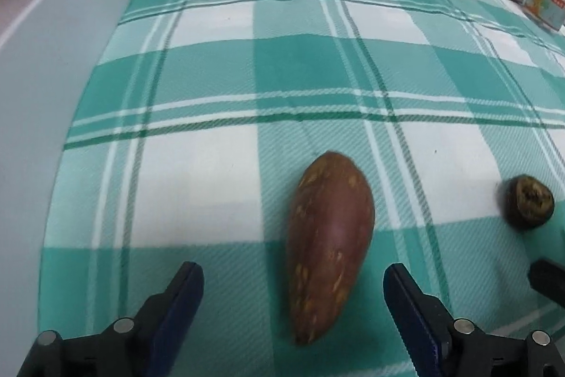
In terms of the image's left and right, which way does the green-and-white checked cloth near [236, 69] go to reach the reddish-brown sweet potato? right
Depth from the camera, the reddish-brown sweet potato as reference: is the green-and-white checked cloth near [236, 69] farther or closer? farther
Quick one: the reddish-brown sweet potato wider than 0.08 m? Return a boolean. False
